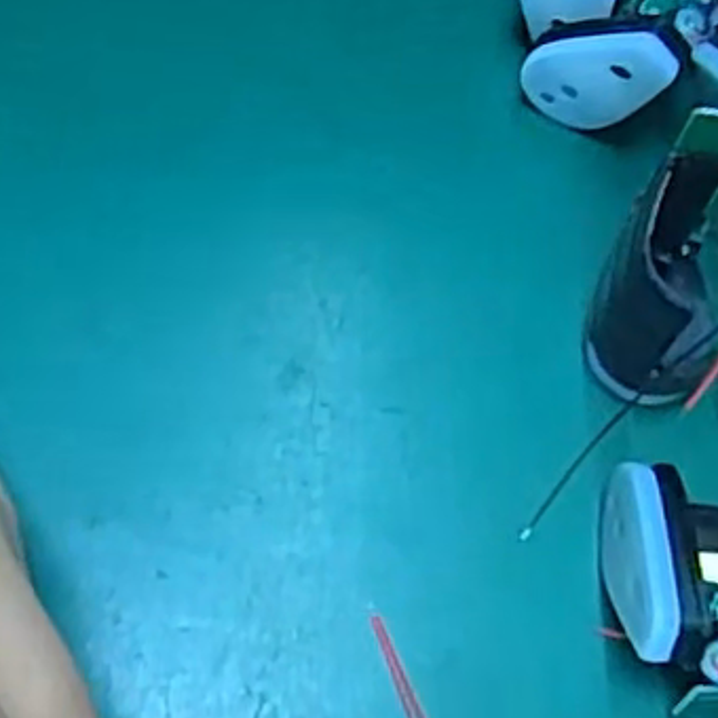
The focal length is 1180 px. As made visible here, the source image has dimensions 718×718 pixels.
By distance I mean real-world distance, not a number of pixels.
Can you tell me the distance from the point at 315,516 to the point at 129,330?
56 millimetres

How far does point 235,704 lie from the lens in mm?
211

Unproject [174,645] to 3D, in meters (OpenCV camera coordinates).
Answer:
(-0.033, 0.050, 0.215)

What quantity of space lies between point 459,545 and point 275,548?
33 millimetres

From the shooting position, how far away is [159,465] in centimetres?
23.1

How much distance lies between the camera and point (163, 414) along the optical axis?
236 millimetres

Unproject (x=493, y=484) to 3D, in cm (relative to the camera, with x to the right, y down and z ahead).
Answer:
(2.4, 2.3, 22.8)

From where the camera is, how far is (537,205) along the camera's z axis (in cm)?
25.5

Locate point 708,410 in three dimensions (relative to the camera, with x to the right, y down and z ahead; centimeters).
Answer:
(6.6, 0.9, 23.7)

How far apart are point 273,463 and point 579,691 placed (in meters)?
0.066

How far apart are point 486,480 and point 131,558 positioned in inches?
2.66

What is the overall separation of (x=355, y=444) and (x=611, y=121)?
3.47 inches

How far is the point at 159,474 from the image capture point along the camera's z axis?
0.230 meters

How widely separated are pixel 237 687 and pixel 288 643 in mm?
11

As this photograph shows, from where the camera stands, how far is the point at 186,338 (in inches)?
9.56

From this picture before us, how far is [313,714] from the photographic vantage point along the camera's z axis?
0.210 m

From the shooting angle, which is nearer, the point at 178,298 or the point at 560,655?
the point at 560,655

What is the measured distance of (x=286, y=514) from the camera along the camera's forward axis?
0.735 ft

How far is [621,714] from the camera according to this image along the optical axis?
0.215 metres
